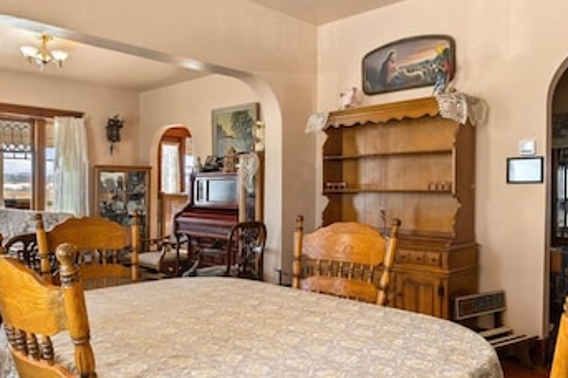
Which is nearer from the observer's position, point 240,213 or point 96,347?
point 96,347

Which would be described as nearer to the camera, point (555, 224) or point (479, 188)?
point (479, 188)

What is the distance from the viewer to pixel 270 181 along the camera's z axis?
15.0 feet

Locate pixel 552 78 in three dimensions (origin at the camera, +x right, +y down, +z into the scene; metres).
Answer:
(1.85, -0.76, 3.44)

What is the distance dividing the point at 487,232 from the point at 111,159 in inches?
220

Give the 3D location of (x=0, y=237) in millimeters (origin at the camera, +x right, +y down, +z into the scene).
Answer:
(-823, 142, 1400)

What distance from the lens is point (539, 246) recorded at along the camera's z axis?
3.50 m

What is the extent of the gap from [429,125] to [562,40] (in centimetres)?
105

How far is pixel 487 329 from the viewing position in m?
3.67

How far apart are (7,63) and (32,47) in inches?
53.7

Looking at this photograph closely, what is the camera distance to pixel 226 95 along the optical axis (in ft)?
20.9

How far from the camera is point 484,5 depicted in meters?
3.73

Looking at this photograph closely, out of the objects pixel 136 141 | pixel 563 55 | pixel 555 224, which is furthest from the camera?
pixel 136 141

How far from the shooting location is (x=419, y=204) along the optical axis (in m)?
4.06

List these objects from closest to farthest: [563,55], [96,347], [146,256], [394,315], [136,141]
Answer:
[96,347] → [394,315] → [563,55] → [146,256] → [136,141]

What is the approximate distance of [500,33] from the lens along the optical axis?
3.67 m

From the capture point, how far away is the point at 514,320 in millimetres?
3621

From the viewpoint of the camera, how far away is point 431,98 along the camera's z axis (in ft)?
12.1

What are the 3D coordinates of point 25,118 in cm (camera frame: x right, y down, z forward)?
(-358, -97, 669)

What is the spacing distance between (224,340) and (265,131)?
3.46m

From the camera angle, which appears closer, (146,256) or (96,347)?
(96,347)

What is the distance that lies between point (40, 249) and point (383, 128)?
9.97ft

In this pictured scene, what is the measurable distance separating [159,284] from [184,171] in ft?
19.3
